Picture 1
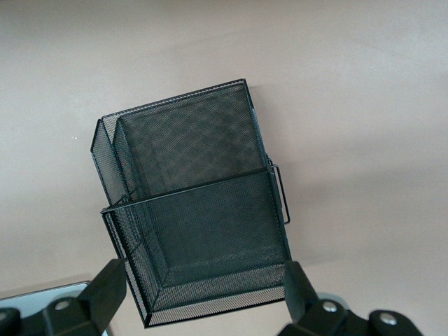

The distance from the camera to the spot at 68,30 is 480 millimetres.
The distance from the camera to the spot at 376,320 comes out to 96 millimetres.
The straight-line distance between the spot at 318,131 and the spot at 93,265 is 532 millimetres.
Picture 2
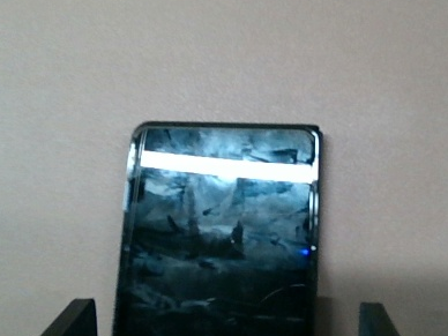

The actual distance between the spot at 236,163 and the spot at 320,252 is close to 46 millimetres.
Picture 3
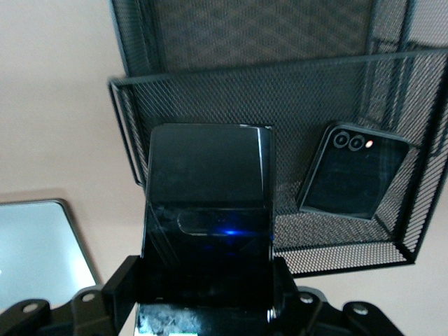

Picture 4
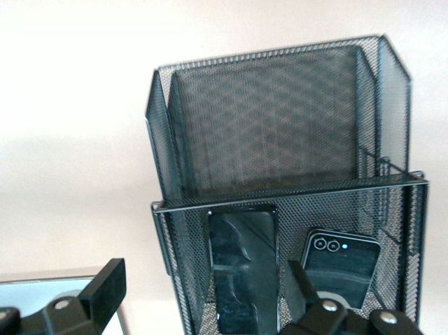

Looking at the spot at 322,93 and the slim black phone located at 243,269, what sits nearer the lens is the slim black phone located at 243,269.
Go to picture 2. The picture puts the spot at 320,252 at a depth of 165 millimetres.
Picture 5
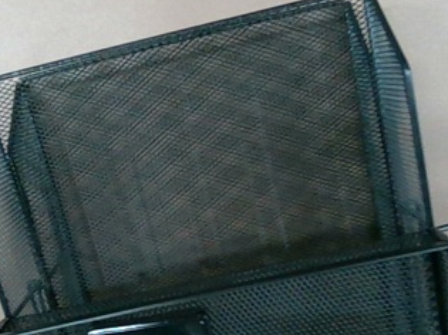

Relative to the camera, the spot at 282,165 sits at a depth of 419 millimetres.
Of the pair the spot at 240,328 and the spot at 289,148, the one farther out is the spot at 289,148.
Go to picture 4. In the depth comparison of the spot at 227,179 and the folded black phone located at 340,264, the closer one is the folded black phone located at 340,264.
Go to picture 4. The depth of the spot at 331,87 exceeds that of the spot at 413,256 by 88 millimetres.
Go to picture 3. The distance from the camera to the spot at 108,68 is 308 millimetres.
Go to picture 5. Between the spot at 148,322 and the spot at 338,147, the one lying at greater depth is the spot at 338,147.
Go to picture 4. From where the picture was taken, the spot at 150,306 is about 476 millimetres away.
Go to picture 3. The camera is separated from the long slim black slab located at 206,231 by 151 millimetres.
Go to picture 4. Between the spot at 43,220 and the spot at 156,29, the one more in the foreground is the spot at 156,29.
